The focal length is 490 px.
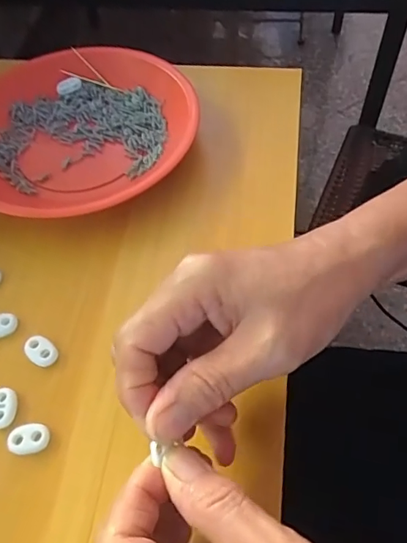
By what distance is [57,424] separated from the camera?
27.8 centimetres

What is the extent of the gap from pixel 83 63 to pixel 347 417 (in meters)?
0.380

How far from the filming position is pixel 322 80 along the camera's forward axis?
1253 millimetres

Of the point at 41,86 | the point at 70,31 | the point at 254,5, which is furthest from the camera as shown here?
the point at 70,31

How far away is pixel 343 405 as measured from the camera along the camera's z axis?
15.61 inches

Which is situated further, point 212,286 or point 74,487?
point 74,487

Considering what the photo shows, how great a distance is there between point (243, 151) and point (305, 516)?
0.297 meters

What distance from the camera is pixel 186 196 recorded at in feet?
1.255

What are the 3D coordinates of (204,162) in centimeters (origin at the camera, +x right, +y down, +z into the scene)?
(0.0, -9.1, 40.4)

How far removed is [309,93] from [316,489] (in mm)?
1079

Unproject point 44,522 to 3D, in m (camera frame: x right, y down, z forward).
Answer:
(-0.082, 0.128, 0.254)

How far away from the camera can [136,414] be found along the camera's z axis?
21.0 cm

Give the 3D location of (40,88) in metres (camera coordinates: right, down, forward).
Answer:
(-0.147, -0.165, 0.429)

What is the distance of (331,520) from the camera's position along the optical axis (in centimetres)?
37.9

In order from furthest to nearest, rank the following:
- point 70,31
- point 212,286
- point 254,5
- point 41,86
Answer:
point 70,31
point 254,5
point 41,86
point 212,286

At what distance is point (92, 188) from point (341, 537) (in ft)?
1.058

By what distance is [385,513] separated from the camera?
0.372 metres

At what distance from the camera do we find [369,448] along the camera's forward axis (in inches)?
15.20

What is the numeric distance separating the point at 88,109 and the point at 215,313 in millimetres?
280

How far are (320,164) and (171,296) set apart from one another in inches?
37.85

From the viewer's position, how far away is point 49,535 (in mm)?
251

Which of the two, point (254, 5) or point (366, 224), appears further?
point (254, 5)

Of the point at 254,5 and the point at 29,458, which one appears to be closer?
the point at 29,458
